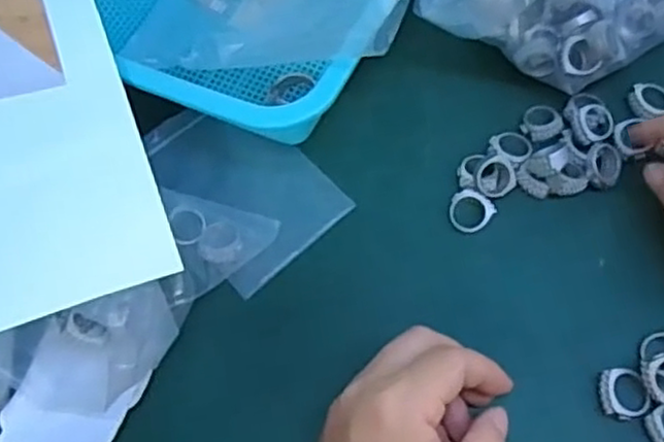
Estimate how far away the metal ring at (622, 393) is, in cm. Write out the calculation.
Opposite edges: (598, 394), (648, 394)
Real size ≈ 2.4 cm
Size in pixels = 648 - 598 = 50 px
Focal length ≈ 710 px
Depth = focal length × real size / size in pixels = 710 × 2.4 / 50 = 34.1 cm
